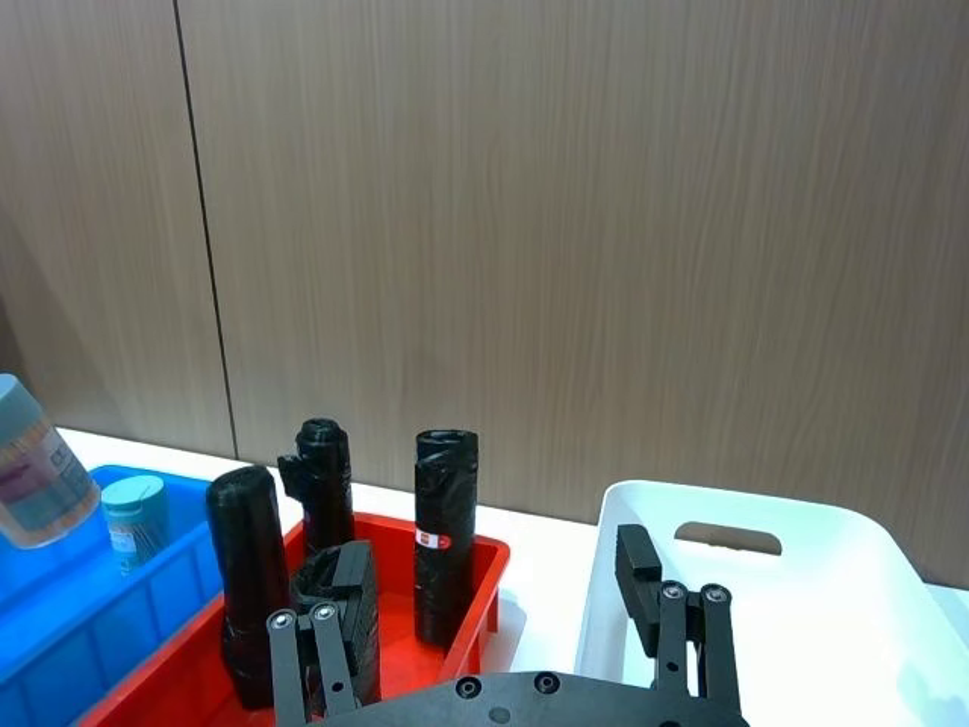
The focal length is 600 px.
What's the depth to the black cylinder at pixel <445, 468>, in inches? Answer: The black cylinder at pixel <445, 468> sits about 16.3 inches away.
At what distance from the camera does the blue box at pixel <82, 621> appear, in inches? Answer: 14.9 inches.
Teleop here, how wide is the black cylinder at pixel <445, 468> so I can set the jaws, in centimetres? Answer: It's about 4.1 centimetres across.
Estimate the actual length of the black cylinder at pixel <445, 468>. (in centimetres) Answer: Around 16.3 centimetres long.
